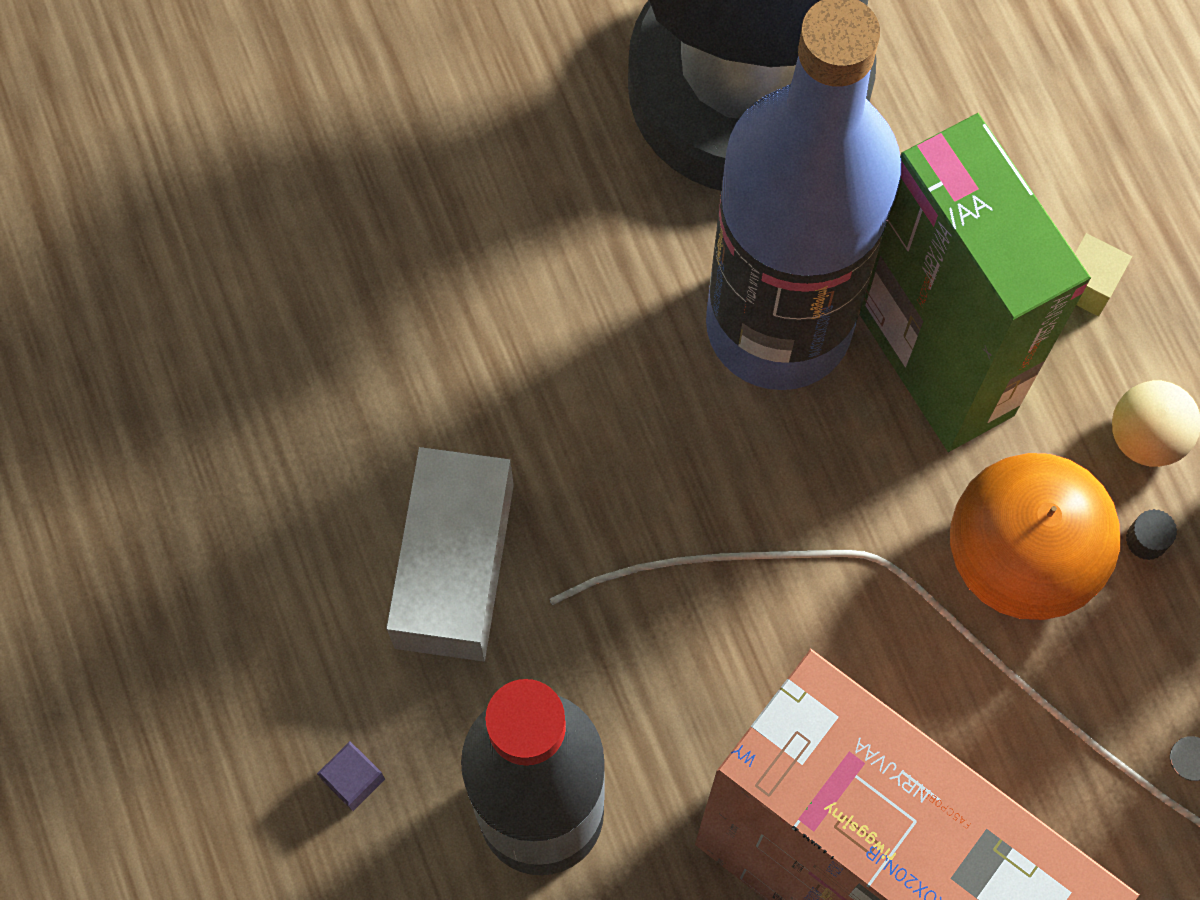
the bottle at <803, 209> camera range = 91.3 cm
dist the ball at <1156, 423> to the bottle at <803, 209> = 24.9 cm
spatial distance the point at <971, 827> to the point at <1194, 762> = 25.8 cm
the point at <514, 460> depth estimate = 109.2 cm
